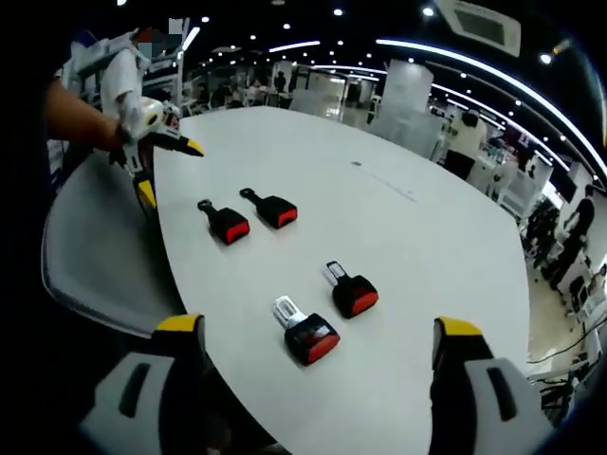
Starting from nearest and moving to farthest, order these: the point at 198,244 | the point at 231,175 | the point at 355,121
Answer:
the point at 198,244, the point at 231,175, the point at 355,121

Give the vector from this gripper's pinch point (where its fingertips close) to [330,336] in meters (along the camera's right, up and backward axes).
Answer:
(0.018, -0.050, -0.070)

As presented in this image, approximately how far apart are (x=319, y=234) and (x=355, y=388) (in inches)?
9.94

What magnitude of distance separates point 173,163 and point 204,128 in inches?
22.49

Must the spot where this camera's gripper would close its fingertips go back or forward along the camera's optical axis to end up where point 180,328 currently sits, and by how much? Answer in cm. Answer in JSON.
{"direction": "back", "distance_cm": 4.6}

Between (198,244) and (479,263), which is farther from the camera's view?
(479,263)

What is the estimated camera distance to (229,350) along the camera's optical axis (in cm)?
18.7

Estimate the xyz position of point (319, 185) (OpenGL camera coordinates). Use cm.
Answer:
(2.2, 11.8, -49.4)

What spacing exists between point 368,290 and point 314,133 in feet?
2.994

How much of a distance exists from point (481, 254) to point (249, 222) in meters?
0.549

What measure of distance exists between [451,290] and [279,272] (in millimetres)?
300

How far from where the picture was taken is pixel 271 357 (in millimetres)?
189

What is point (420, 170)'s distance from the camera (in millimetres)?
742

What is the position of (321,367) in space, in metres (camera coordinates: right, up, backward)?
(0.013, -0.150, -0.187)

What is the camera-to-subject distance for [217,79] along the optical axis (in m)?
3.640

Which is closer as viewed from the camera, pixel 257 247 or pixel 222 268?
pixel 222 268

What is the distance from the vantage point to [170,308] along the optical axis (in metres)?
0.211

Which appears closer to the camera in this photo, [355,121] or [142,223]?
[142,223]

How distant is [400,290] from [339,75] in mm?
6268

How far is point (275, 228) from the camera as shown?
1.155 ft

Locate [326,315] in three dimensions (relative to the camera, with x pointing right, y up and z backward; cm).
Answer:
(2.1, -10.5, -23.9)

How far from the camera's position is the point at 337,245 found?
1.109 ft

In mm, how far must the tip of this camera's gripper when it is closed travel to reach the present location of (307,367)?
106

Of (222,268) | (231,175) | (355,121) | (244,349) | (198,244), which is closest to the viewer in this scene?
(244,349)

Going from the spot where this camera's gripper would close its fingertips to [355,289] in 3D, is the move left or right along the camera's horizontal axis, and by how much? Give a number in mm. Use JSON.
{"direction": "right", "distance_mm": 52}

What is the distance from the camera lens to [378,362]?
19.3 cm

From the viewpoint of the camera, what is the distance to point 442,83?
133.53 inches
